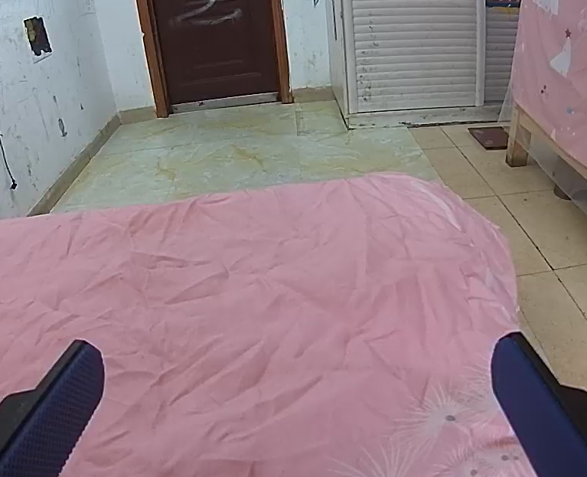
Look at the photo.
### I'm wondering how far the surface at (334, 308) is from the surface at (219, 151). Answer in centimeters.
~223.7 centimeters

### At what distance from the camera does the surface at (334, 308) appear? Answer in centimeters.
~23.3 centimeters

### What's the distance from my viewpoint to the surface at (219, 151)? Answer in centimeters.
~238.1 centimeters

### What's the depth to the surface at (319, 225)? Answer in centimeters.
~29.8 centimeters

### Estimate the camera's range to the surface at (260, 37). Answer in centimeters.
~277.1 centimeters

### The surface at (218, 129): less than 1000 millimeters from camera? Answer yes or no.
no

